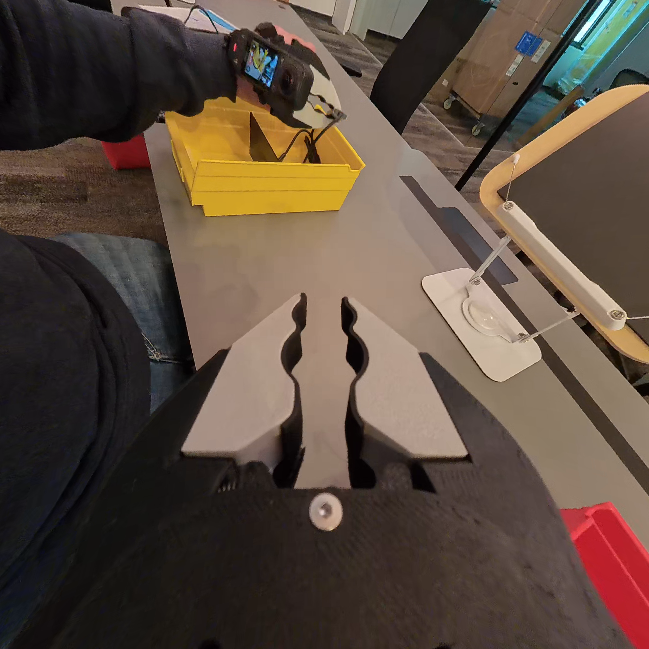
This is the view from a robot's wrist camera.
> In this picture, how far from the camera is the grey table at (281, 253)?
461 mm.
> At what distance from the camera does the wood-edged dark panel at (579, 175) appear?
367 mm.
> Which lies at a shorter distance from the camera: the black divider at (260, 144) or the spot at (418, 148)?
The black divider at (260, 144).
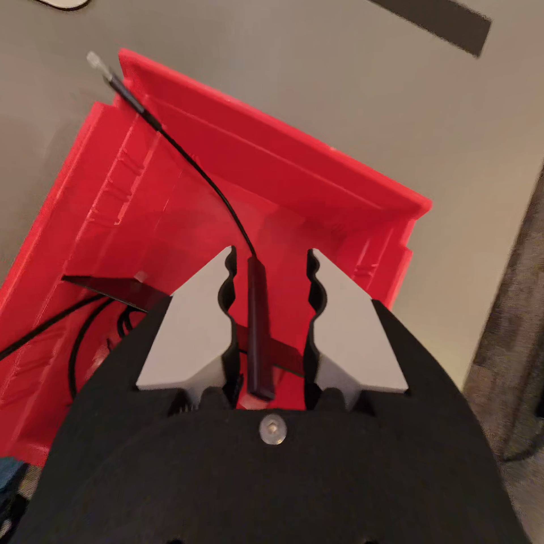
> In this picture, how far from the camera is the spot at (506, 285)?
1014 mm.
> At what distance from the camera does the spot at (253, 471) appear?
44 mm.
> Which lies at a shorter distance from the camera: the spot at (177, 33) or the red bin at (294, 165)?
The red bin at (294, 165).
